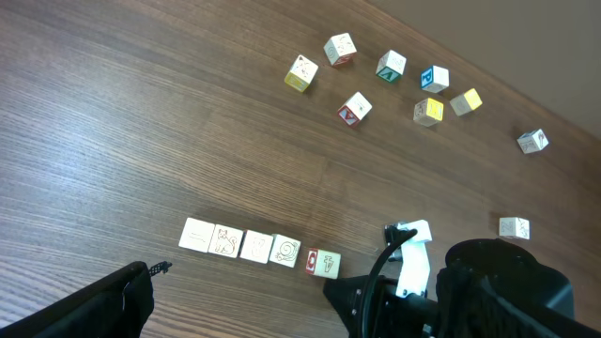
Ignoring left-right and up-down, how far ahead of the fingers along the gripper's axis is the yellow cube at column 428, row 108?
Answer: Projected onto the approach axis, the distance from the fingertips to the yellow cube at column 428, row 108 comes to 37.6 centimeters.
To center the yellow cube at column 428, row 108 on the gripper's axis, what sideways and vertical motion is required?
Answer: The alignment correction needed for the yellow cube at column 428, row 108 in the gripper's own frame is 18.9 centimeters to the right and 4.5 centimeters down.
